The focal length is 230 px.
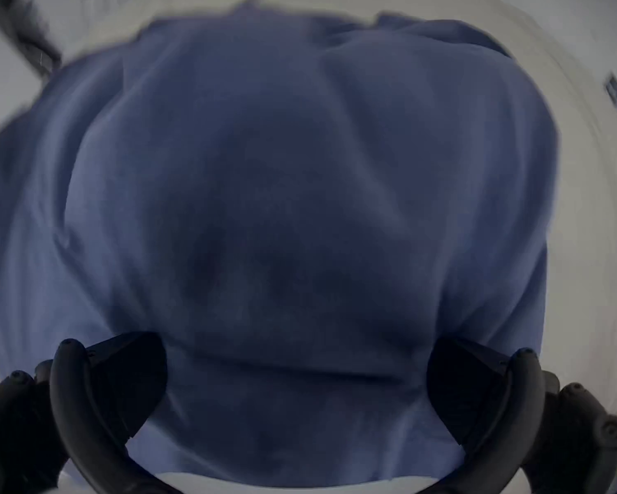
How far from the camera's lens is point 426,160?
76 millimetres

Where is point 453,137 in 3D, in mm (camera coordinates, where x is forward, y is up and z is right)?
(75, 42, 59)

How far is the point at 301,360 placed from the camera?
0.259 feet

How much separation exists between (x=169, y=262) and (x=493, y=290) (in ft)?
0.427

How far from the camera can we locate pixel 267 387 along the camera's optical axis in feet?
0.261

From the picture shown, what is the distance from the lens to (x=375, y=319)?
7.8 centimetres

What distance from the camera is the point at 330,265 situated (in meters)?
0.076

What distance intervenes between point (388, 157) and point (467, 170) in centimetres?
3.5

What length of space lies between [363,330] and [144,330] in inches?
3.50

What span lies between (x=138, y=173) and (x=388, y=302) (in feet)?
0.359

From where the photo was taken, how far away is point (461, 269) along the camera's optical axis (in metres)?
0.078

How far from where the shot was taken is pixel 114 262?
0.078 metres

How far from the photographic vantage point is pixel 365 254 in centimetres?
7.7

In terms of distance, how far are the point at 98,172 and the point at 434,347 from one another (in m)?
0.165

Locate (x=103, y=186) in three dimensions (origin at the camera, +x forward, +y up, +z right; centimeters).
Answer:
(7.6, 2.5, -9.3)

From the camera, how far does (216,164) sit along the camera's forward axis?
0.250 ft

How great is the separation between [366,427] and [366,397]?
16 millimetres

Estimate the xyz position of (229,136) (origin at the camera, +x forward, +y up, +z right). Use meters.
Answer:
(0.075, 0.040, -0.029)
